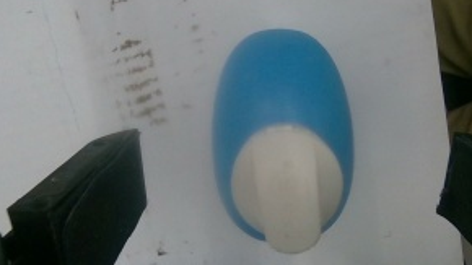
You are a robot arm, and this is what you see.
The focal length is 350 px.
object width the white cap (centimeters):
3
